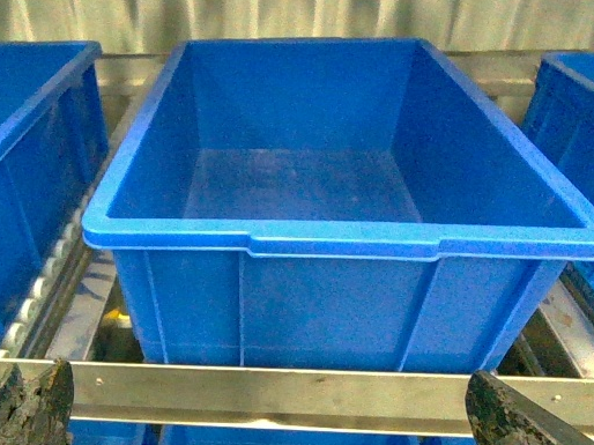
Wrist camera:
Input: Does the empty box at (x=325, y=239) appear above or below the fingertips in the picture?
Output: above
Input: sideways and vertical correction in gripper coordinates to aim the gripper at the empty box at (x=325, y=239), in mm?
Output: 51 to the right and 57 down
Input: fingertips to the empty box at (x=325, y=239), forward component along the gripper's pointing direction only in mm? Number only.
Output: 189
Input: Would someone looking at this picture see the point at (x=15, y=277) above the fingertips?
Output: yes
